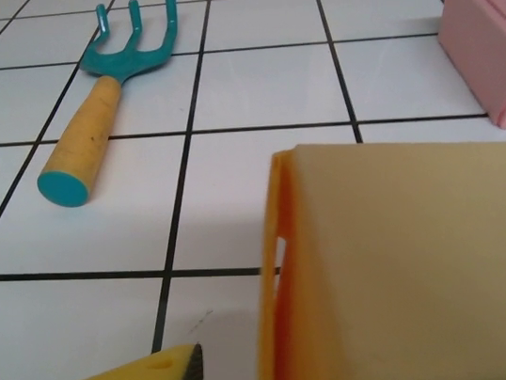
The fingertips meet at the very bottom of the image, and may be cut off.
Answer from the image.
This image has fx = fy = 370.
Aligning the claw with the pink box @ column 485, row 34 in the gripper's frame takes 14 cm right and 8 cm up.
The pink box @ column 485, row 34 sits 23 cm from the gripper's fingertips.
